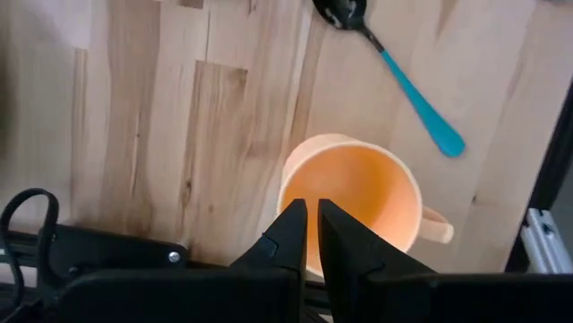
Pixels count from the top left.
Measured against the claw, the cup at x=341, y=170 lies right.
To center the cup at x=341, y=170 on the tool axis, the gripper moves 3.6 centimetres right and 3.7 centimetres down.
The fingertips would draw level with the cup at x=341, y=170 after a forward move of 14.3 centimetres.
